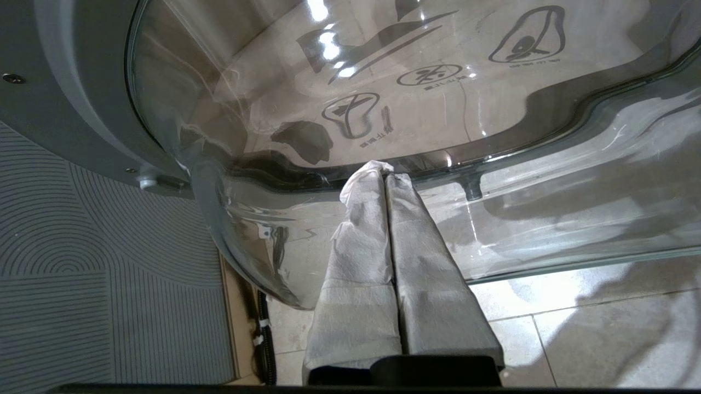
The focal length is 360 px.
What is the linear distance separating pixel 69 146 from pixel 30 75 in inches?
3.41

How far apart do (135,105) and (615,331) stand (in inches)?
31.00

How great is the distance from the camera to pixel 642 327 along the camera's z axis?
605 mm

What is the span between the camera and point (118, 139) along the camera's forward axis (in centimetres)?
22.8

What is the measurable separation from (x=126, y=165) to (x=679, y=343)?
0.82m

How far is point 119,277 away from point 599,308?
1182 millimetres

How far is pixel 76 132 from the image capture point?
0.728 feet

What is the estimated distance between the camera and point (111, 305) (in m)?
0.98

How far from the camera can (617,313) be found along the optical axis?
0.63 metres

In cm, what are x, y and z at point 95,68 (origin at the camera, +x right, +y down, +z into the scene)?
(-11.4, -6.1, 16.0)

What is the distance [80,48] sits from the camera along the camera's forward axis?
0.483ft

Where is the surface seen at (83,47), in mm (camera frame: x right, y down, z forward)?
(-110, -65, 147)

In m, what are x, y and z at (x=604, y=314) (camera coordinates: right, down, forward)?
(0.466, 0.202, 0.637)

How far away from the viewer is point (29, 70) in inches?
6.37

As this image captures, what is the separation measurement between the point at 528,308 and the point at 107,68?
0.78 m

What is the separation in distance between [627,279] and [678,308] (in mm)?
75

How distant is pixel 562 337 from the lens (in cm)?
67.6

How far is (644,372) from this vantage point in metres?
0.60
